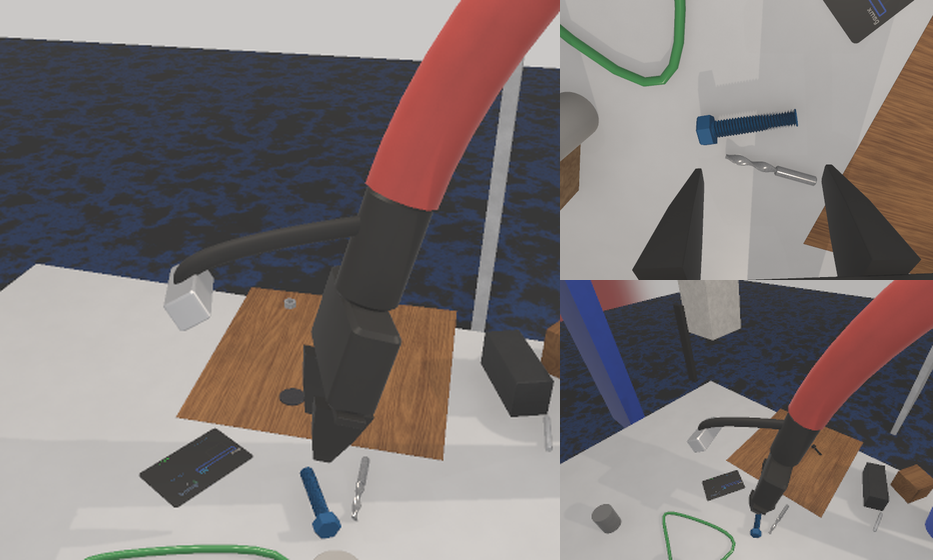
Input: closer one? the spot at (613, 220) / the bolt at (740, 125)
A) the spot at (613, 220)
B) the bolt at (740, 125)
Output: B
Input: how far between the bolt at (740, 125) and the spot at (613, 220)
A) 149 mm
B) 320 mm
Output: A
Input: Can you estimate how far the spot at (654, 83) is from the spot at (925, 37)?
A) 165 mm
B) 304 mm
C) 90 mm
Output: A
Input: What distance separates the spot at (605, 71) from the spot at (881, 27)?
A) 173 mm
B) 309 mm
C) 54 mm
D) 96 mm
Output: A
